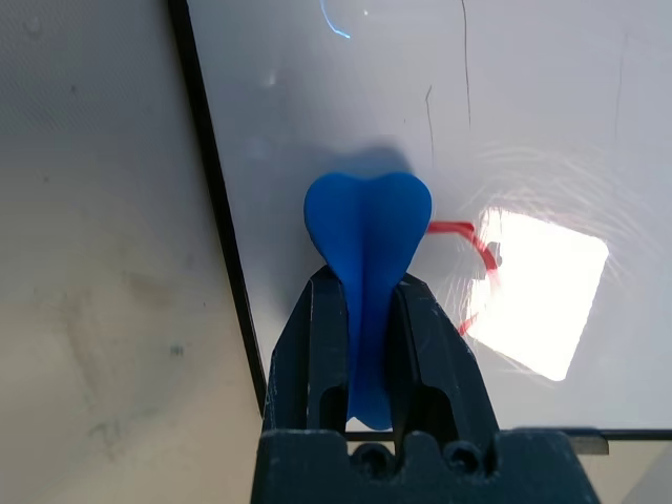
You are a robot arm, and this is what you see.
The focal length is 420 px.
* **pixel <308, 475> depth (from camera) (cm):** 5.6
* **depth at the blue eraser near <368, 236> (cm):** 10.5
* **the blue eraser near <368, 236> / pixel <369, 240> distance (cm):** 0.1
